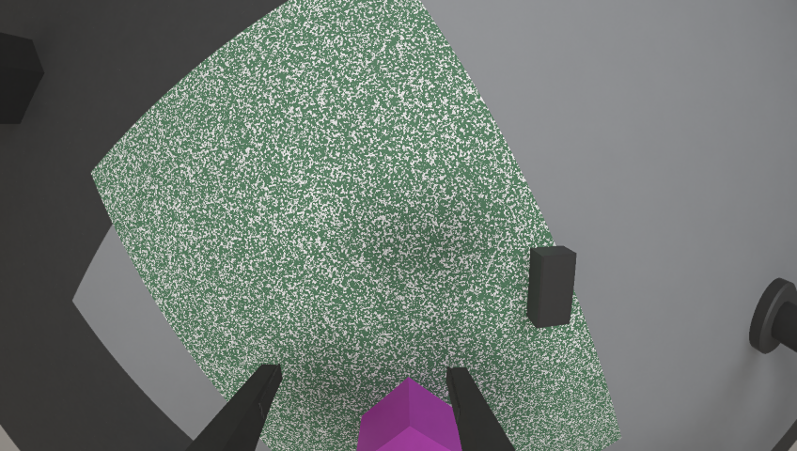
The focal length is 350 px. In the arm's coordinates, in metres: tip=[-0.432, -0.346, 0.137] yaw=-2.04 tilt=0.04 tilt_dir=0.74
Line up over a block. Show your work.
Block: pixel (409, 422)
Spot straight below the gripper: (380, 274)
Error right in the image ≈ 0.019 m
Error up in the image ≈ -0.081 m
Image right, in the arm's axes = (cos(yaw), sin(yaw)) = (cos(-2.04), sin(-2.04)) = (-0.452, -0.892)
Image up, in the arm's axes = (-sin(yaw), cos(yaw)) = (0.892, -0.452)
Move = error right × image right + error up × image up = 0.019 × (-0.452, -0.892) + (-0.081) × (0.892, -0.452) = (-0.081, 0.020) m
Goal = tip + move = (-0.432, -0.346) + (-0.081, 0.020) = (-0.513, -0.326) m
Length of the move = √((-0.081)² + 0.020²) = 0.083 m
Lined up already (within 0.02 m)? 0.083 ≥ 0.02, so no
